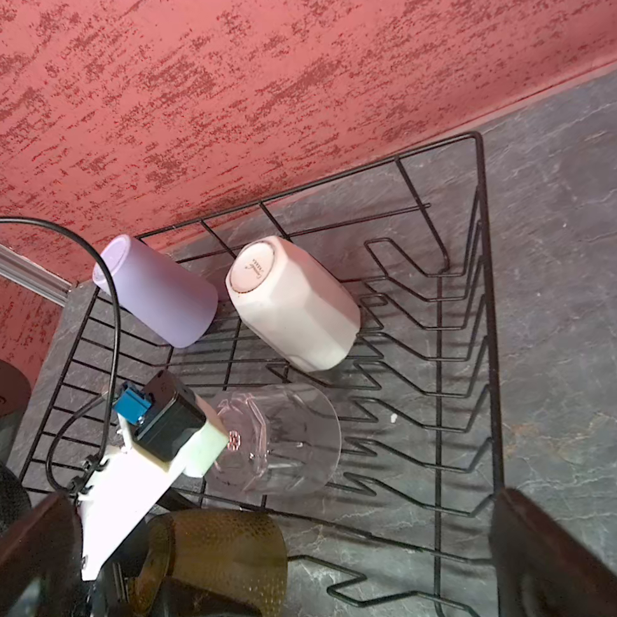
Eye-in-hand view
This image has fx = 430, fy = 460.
Looking at the gripper, you'd find the white faceted cup at (x=294, y=303) off to the right in this shot.
In this photo, the way the white faceted cup at (x=294, y=303) must go, left or right, to reach the lavender cup at (x=157, y=291) is left.
